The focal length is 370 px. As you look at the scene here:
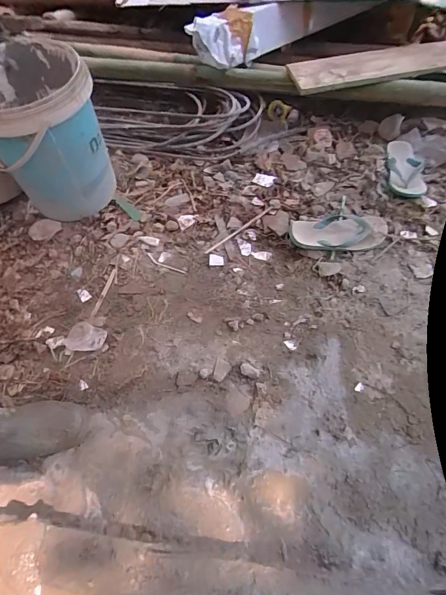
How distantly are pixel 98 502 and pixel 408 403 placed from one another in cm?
63.7

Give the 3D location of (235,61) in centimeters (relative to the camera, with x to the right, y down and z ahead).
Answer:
(4.6, -84.9, 133.8)

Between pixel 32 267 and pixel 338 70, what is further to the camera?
pixel 338 70

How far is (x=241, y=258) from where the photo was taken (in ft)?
3.363

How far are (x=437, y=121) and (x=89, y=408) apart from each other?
144.7 cm

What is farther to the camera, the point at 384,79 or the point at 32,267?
the point at 384,79

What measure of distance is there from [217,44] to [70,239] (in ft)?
2.732

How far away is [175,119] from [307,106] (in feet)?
1.615

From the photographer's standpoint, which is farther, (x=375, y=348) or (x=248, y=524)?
(x=375, y=348)

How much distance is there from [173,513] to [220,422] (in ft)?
0.601

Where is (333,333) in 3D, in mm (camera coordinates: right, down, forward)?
(266, 85, 893)

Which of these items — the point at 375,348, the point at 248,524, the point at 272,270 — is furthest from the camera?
the point at 272,270

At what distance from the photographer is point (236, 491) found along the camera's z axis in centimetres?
67.3

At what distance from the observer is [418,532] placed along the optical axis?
61.9 cm

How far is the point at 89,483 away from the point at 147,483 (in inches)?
4.36

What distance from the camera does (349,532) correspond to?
0.622m

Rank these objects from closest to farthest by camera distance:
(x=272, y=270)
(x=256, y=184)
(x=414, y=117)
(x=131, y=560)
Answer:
(x=131, y=560), (x=272, y=270), (x=256, y=184), (x=414, y=117)

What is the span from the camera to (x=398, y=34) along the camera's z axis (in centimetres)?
153.1

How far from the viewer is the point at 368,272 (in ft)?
3.249

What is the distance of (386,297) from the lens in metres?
0.934

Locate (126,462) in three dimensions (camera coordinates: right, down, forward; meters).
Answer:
(-0.187, 0.319, 0.720)

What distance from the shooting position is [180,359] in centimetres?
85.2

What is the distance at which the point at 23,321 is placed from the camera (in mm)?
921
